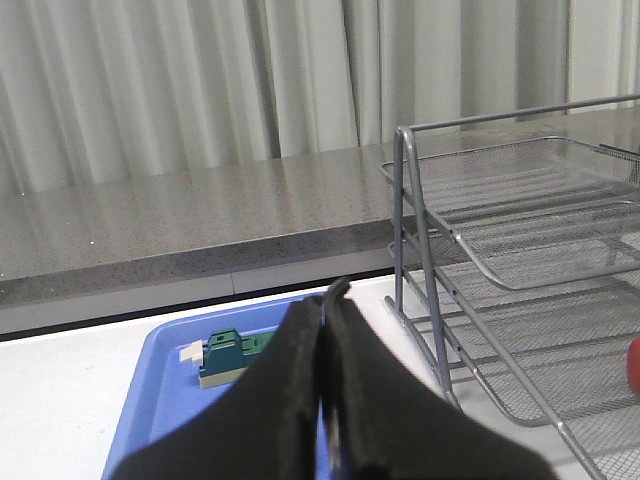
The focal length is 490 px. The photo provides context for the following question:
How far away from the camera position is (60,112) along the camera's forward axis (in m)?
1.223

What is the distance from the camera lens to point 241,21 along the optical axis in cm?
116.8

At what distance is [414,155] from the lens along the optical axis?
1.518 feet

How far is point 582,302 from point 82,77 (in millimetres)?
1146

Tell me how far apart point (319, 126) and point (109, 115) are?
526 mm

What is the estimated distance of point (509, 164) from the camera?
27.55 inches

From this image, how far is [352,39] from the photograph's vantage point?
123.8cm

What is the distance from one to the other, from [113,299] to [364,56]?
83.2 cm

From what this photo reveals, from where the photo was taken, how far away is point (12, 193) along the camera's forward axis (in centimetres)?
126.6

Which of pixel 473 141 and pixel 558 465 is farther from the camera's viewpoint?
pixel 473 141

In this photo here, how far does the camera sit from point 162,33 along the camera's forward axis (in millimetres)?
1185

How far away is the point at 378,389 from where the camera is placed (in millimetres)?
77

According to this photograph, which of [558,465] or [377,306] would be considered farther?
[377,306]

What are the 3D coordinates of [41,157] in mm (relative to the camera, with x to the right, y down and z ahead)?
(-693, -150, 1228)

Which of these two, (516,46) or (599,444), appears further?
(516,46)

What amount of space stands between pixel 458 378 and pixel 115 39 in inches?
42.30

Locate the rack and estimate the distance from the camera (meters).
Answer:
(431, 271), 0.475 meters

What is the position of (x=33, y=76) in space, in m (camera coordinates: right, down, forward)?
(-0.686, -0.338, 1.182)

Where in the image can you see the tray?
(164, 351)
